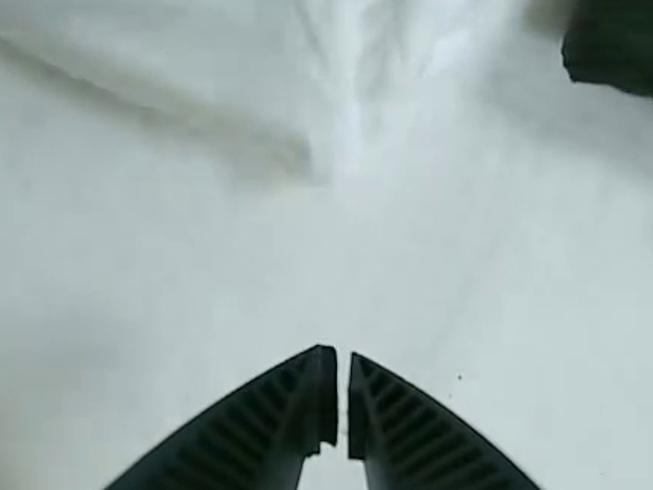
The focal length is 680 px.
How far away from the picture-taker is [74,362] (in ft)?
0.638

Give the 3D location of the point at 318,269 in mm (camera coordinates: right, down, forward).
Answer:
(-2, 7, 192)

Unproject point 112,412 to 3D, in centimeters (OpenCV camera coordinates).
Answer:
(-6.1, 4.8, 19.8)

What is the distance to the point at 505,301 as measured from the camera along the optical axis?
196mm

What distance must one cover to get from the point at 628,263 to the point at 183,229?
0.127m

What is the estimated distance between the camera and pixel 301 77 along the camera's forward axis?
0.181 m

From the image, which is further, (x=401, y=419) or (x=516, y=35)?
(x=516, y=35)

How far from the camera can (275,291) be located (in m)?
0.193

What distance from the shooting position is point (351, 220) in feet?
0.622

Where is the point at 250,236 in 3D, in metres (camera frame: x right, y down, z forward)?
(-0.021, -0.002, 0.189)

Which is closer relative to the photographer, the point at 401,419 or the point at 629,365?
the point at 401,419

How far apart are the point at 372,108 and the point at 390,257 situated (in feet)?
0.136

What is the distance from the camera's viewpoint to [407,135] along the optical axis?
185mm

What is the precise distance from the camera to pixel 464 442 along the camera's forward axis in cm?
10.2

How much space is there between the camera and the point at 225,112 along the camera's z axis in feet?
0.598

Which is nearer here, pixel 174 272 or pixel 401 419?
pixel 401 419

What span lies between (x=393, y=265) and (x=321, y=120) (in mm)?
45

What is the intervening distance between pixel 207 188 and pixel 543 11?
101mm

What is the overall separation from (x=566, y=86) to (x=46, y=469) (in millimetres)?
182

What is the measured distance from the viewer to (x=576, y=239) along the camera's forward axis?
19.3cm

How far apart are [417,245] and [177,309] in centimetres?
7.0
